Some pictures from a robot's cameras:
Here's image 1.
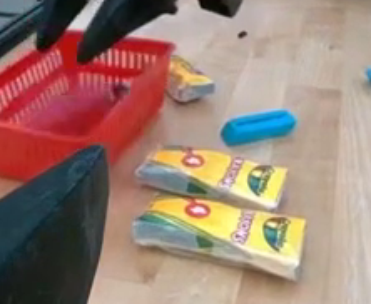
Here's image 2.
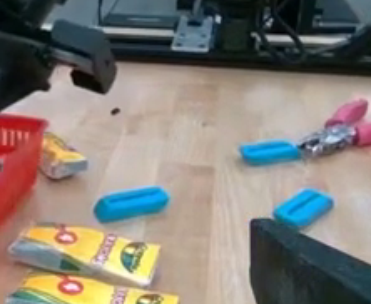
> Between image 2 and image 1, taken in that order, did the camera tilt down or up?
Down
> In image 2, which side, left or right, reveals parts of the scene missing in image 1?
Right
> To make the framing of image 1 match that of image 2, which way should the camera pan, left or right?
Right
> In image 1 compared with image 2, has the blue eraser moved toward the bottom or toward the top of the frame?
Toward the top
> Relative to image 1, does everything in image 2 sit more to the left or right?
Left
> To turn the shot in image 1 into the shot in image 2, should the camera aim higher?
Yes
